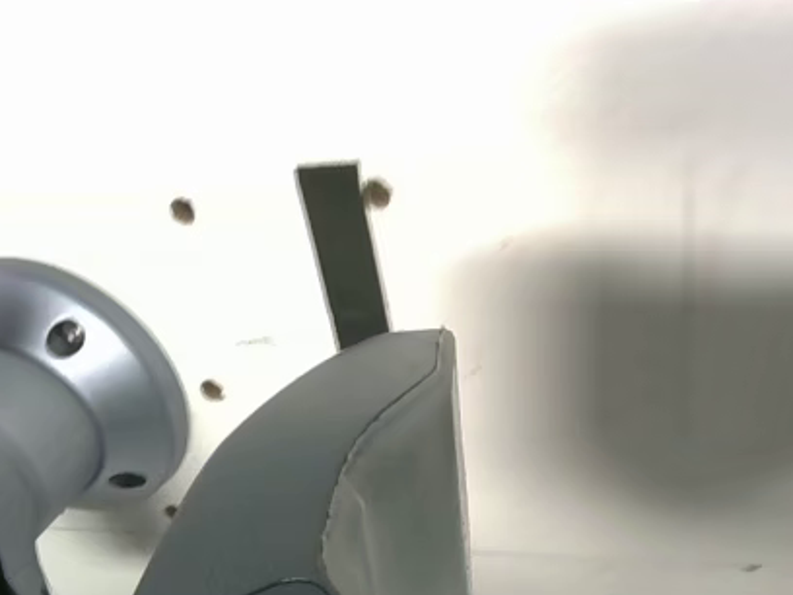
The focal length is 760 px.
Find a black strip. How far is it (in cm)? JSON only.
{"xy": [331, 201], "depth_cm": 22.5}
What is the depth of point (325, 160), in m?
0.22
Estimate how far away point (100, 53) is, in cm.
21.5
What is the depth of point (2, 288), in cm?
25.1
